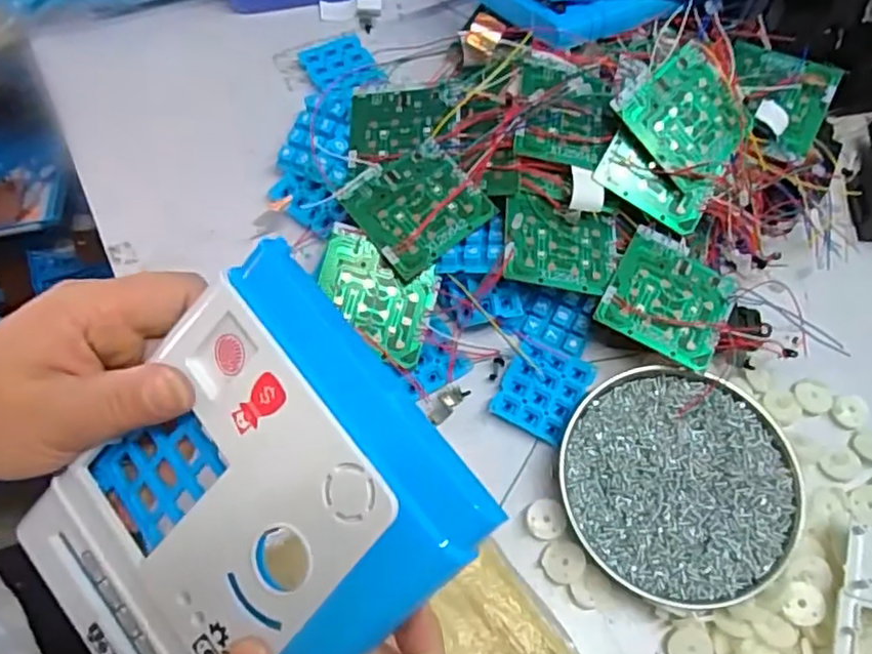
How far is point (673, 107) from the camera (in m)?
0.397
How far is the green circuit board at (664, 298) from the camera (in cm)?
39.4
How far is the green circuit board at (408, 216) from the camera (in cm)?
39.7
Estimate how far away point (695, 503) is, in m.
0.369
